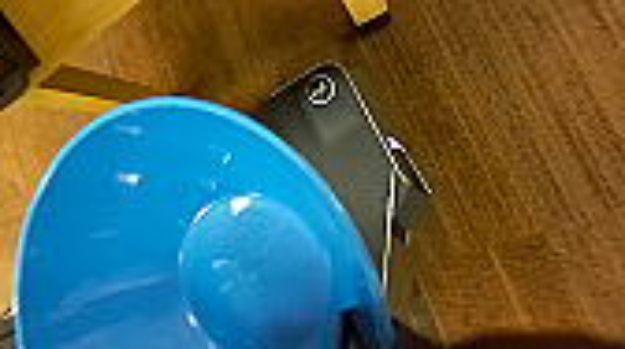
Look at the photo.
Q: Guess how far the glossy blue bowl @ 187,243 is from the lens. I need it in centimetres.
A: 19.7 cm
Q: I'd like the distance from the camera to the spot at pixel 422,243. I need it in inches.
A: 33.2 in
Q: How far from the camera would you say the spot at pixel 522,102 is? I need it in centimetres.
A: 72.8 cm
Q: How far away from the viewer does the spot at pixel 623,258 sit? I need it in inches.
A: 26.5 in
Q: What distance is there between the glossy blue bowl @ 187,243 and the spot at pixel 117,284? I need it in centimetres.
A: 4.1 cm
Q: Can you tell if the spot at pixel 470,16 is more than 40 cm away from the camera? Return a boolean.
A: True
